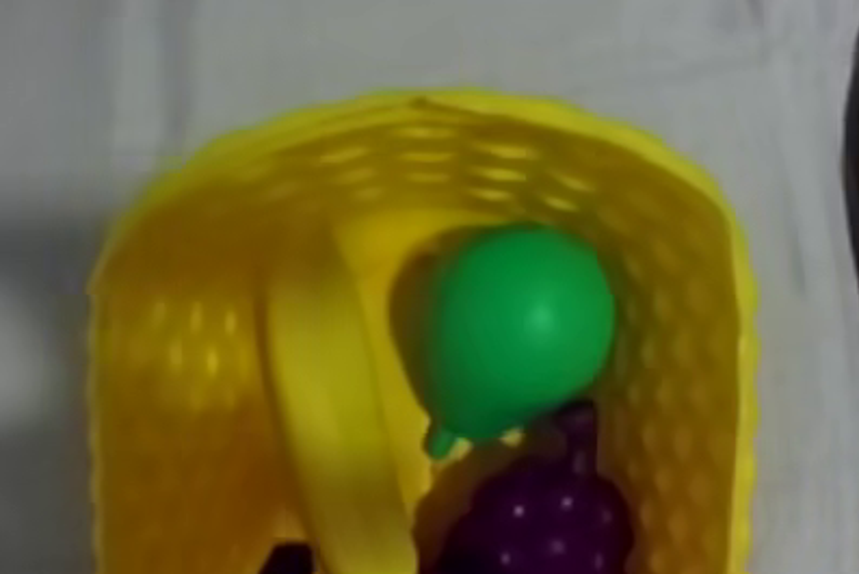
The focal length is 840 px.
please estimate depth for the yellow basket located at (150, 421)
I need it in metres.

0.26 metres

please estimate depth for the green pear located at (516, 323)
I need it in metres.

0.27 metres

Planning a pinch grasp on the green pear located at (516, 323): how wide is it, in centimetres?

7 centimetres

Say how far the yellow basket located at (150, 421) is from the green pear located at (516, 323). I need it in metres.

0.12 metres

